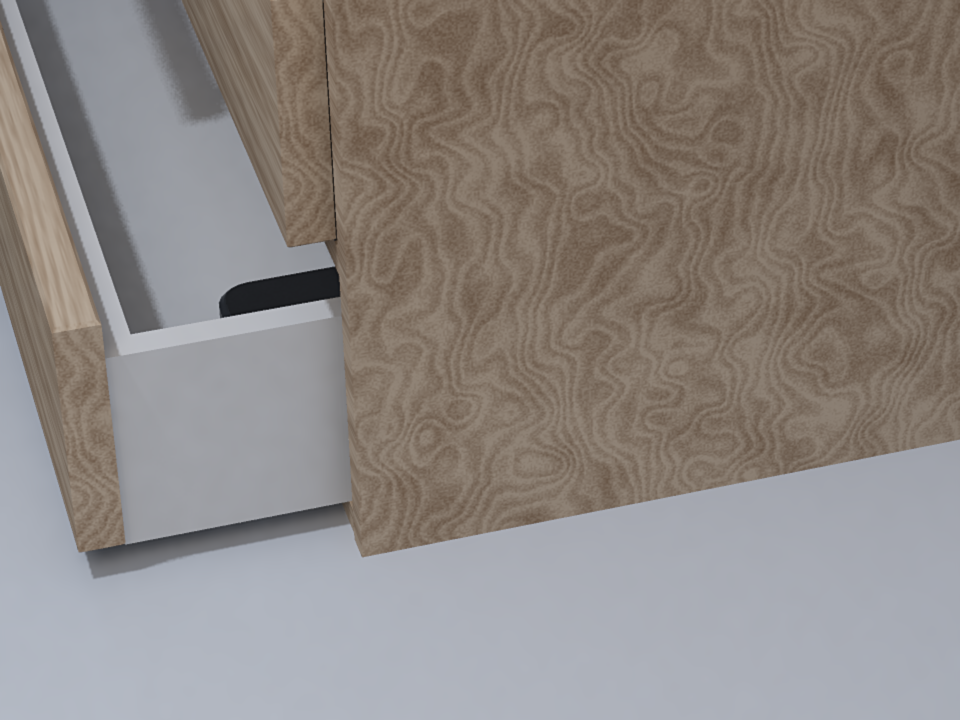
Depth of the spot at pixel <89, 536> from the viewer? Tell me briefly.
Around 80.7 cm.
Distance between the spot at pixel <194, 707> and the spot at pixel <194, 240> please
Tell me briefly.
The distance is about 18.6 cm.
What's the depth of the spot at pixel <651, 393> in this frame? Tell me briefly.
Looks like 81.6 cm.
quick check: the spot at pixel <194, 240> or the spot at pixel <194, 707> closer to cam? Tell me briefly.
The spot at pixel <194, 707>.
